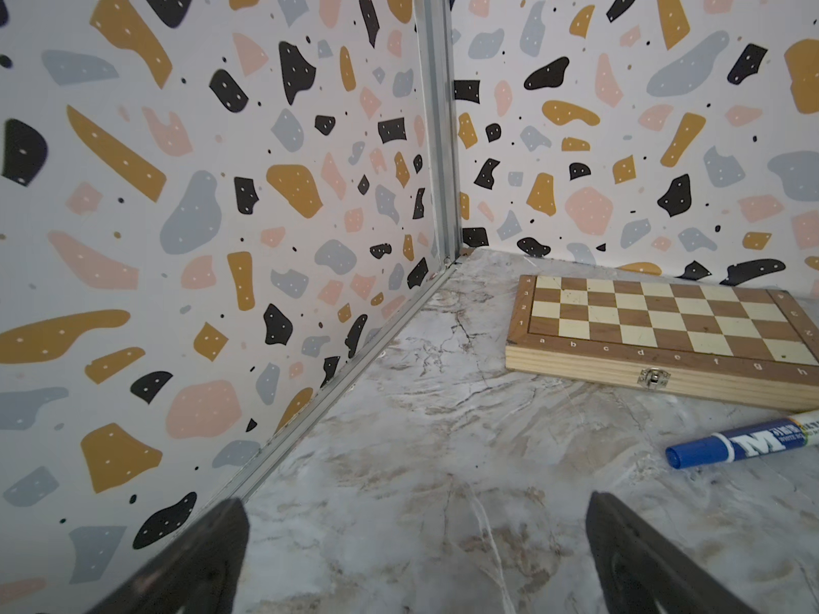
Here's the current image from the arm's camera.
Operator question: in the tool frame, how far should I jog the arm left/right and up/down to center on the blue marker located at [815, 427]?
right by 26.4 cm / down by 7.4 cm
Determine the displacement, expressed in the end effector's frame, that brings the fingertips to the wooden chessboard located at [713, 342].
right by 24.4 cm / down by 5.5 cm / forward by 18.3 cm
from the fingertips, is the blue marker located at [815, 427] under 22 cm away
no
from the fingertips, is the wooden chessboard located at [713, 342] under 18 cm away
no
